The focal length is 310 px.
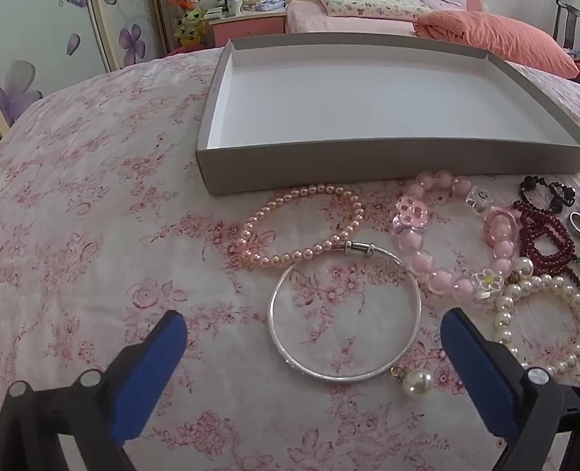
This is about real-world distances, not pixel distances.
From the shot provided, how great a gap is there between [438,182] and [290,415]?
0.16m

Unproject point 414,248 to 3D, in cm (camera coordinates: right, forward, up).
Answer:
(6.3, 14.7, -0.7)

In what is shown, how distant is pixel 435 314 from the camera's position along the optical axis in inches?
5.17

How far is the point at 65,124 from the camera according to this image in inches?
10.72

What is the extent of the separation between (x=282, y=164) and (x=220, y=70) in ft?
0.45

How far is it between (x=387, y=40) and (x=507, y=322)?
0.31 meters

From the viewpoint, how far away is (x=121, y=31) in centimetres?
116.6

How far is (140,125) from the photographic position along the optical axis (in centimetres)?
24.4

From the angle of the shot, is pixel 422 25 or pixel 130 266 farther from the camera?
pixel 422 25

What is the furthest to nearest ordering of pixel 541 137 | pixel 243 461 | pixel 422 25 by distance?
pixel 422 25 → pixel 541 137 → pixel 243 461

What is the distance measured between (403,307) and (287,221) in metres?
0.08

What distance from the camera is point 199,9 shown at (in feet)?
5.03

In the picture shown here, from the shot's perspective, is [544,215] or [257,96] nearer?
[544,215]

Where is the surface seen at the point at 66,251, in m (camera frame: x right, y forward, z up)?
(-0.149, 0.164, -0.012)

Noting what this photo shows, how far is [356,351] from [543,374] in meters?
0.08

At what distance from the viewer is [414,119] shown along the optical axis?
0.23 meters

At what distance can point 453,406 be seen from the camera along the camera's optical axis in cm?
10.4

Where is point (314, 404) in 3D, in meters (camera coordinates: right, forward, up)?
(0.009, 0.112, -0.069)

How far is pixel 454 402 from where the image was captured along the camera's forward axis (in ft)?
0.34

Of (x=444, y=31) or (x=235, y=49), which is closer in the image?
(x=235, y=49)

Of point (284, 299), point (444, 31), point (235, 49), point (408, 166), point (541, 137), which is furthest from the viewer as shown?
point (444, 31)

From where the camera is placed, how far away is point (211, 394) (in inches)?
4.57

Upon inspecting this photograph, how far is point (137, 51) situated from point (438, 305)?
1928 mm
